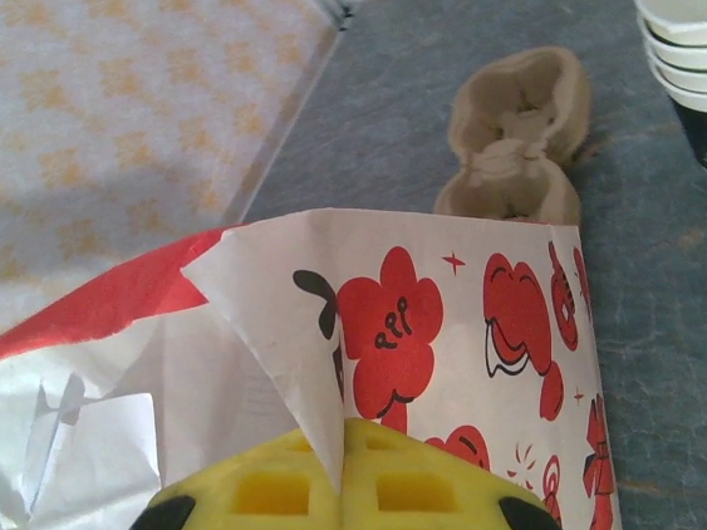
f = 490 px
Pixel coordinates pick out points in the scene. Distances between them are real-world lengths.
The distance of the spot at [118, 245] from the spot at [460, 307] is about 657 millimetres.
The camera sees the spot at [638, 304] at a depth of 343 millimetres.
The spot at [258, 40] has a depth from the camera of 772 millimetres.
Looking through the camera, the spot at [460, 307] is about 137 millimetres away.
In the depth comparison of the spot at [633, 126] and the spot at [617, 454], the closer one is the spot at [617, 454].
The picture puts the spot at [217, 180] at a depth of 769 millimetres.
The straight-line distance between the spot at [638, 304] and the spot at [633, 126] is 157 millimetres.
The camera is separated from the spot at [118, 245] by 684 millimetres.
